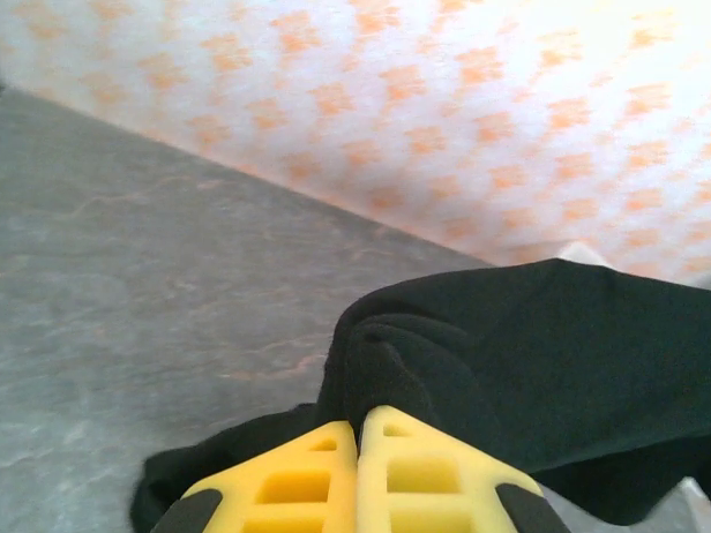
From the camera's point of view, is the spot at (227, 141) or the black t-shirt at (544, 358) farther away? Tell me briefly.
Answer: the spot at (227, 141)
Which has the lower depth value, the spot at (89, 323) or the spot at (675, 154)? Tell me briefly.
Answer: It's the spot at (89, 323).
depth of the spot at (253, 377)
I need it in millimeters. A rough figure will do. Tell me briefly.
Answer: Maybe 517 millimetres.
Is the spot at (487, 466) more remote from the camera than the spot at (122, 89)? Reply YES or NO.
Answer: NO
